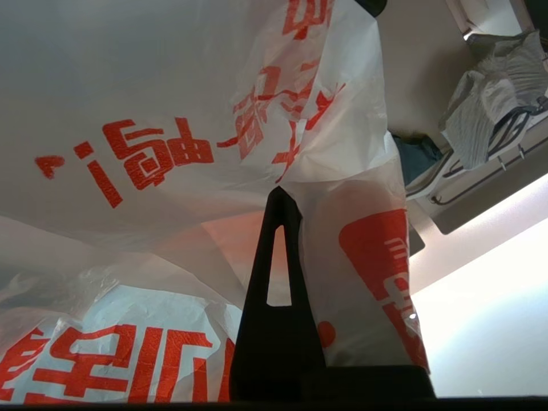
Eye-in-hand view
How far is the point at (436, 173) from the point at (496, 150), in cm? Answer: Approx. 17.7 cm.
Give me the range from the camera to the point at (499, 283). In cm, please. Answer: Approx. 141.2 cm.
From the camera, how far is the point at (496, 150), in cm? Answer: Approx. 110.7 cm.
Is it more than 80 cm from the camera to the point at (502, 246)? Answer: Yep.
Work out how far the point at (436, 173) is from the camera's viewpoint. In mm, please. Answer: Approx. 1197 mm.
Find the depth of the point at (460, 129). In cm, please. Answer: Approx. 103.7 cm.
